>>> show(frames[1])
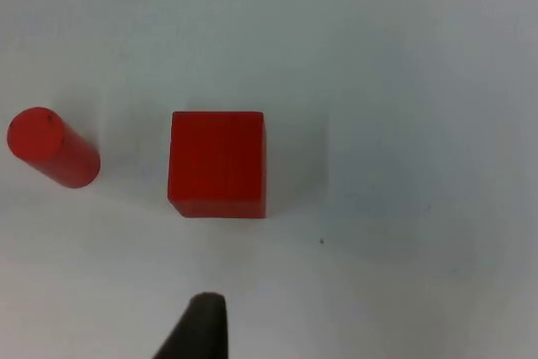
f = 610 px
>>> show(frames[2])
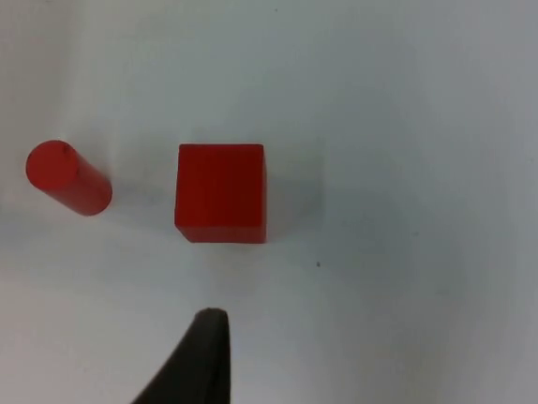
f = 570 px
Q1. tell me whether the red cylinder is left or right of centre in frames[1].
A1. left

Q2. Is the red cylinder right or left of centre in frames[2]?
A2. left

